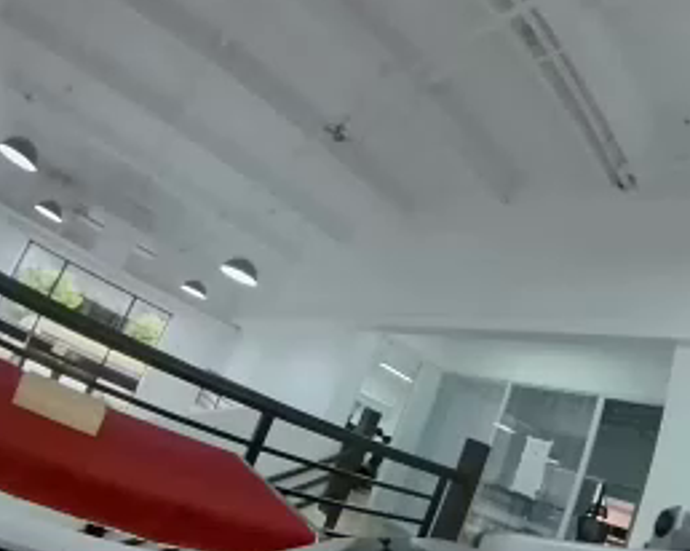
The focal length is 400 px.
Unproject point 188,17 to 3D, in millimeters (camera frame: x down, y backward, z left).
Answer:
(-2642, -3724, 1591)

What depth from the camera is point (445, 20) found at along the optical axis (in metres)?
2.693

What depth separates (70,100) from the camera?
520.2 centimetres

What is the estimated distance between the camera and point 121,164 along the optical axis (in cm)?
650.5

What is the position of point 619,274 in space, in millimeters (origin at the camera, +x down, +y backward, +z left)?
(-59, -2540, -1964)

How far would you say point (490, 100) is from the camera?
309.9cm

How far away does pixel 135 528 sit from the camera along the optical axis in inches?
27.66

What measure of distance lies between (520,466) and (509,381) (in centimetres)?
122.4

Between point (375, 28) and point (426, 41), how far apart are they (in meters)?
0.429

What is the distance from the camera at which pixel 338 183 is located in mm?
5127

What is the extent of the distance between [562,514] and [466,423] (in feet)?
6.212

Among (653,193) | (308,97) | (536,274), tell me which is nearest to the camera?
(653,193)

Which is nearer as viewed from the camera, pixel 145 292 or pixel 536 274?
pixel 536 274

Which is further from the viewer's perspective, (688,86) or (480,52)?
(480,52)

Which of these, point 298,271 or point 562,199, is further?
point 298,271

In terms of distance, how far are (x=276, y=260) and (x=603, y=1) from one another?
6307 millimetres

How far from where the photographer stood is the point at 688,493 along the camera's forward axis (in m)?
1.473

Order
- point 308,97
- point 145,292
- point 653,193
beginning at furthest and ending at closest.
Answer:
point 145,292
point 308,97
point 653,193

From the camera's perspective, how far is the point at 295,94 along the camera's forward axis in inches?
166.32

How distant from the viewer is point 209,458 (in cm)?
132.9

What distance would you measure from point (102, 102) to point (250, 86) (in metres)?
2.632

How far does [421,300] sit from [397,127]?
179.9 cm

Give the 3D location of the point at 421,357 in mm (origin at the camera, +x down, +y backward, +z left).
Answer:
(1216, -5851, -1141)
